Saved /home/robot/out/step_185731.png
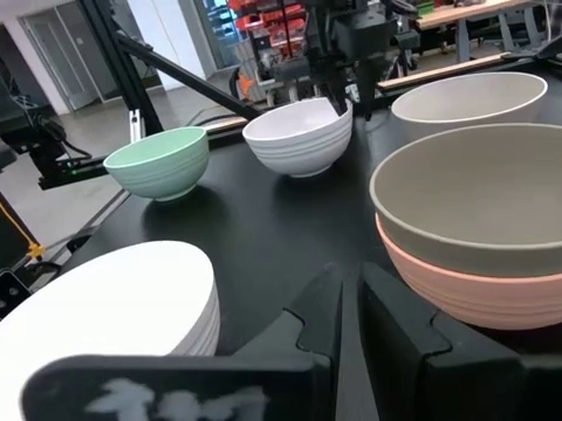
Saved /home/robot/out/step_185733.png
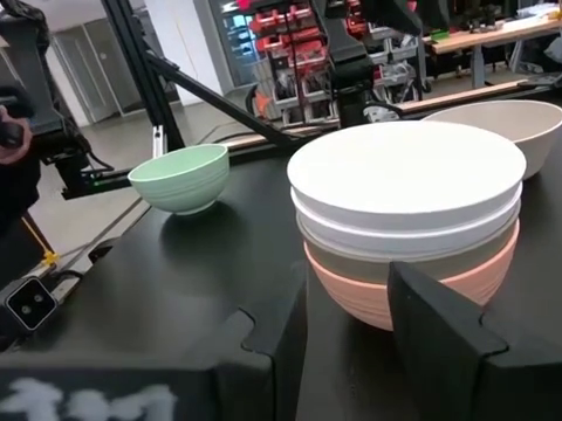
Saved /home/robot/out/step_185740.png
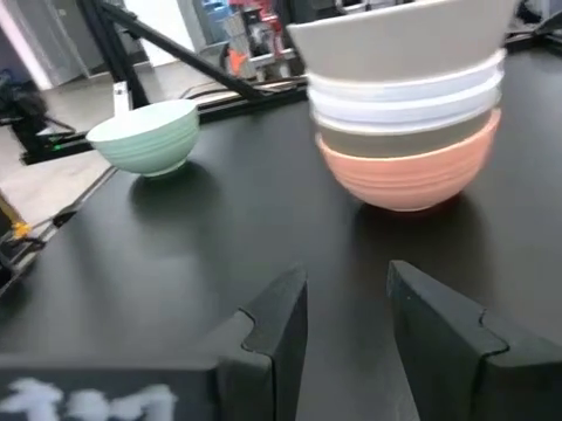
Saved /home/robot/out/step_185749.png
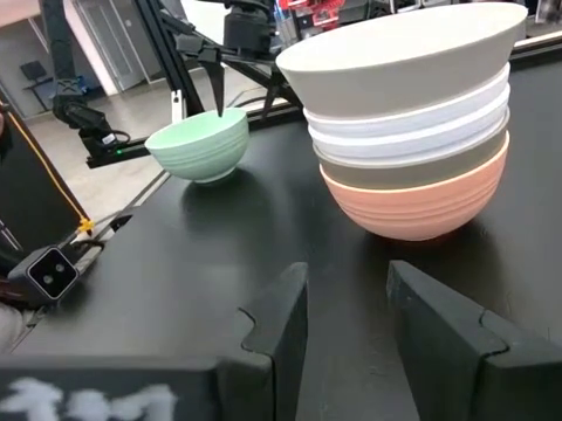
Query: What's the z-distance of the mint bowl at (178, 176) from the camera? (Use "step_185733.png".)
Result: 51.7cm
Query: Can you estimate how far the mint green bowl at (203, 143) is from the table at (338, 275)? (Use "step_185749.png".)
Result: 27.4cm
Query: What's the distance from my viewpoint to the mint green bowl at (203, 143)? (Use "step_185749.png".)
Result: 49.8cm
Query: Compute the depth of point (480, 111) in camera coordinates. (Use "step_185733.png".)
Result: 49.9cm
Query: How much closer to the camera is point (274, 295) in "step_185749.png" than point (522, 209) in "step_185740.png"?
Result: 21.1cm
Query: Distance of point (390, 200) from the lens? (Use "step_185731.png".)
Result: 25.7cm
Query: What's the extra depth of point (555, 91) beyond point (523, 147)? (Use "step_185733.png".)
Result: 26.1cm
